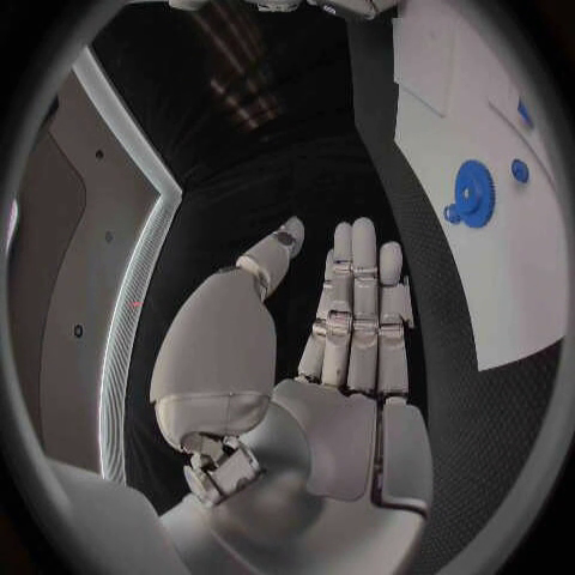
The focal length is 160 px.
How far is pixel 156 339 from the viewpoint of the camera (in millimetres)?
942

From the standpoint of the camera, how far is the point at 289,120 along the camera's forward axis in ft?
3.209

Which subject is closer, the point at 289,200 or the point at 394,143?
the point at 394,143

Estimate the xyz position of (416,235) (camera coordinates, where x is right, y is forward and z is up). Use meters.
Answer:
(0.246, 0.256, 0.083)

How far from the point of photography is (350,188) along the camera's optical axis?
84.2 cm

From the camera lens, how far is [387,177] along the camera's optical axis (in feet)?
1.117

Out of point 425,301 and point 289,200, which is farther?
point 289,200

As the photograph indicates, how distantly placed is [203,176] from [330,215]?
54.05 inches

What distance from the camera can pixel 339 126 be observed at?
0.967 meters

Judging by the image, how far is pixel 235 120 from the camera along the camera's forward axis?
0.967 metres

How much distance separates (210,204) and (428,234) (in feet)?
4.715

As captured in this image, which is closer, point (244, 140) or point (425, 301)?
point (425, 301)

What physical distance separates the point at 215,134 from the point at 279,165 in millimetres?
626

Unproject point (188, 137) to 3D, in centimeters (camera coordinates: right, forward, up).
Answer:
(-88.7, 102.8, 106.1)

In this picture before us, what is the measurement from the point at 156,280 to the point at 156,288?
0.068 m

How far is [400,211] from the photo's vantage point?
0.304 metres

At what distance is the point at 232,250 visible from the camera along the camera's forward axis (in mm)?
947

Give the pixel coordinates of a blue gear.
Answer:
(472, 193)
